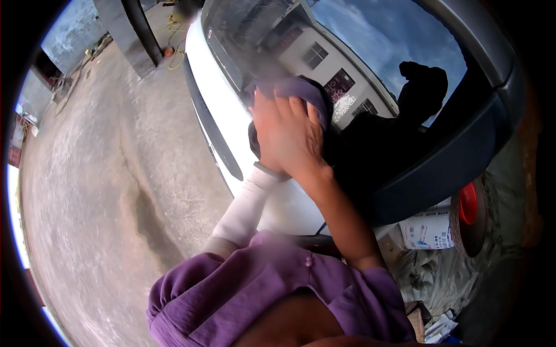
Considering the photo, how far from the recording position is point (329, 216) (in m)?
0.288

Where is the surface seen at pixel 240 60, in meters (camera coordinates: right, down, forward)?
(-0.168, -0.495, 0.640)

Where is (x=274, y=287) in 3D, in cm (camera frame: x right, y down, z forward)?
(-0.5, 13.6, 18.3)

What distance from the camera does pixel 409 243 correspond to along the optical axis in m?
1.304

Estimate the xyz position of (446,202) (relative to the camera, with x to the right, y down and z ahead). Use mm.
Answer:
(1595, 271, 1101)

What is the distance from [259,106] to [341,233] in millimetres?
277

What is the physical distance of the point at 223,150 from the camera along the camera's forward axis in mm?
483

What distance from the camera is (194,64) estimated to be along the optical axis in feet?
1.618

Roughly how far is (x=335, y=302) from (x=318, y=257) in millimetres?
115

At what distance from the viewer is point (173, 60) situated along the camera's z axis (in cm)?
157.8

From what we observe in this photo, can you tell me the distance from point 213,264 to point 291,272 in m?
0.113

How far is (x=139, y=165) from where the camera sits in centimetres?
141.9

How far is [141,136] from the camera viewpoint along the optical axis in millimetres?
1425

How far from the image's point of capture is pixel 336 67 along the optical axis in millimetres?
703

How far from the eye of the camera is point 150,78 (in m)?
1.535
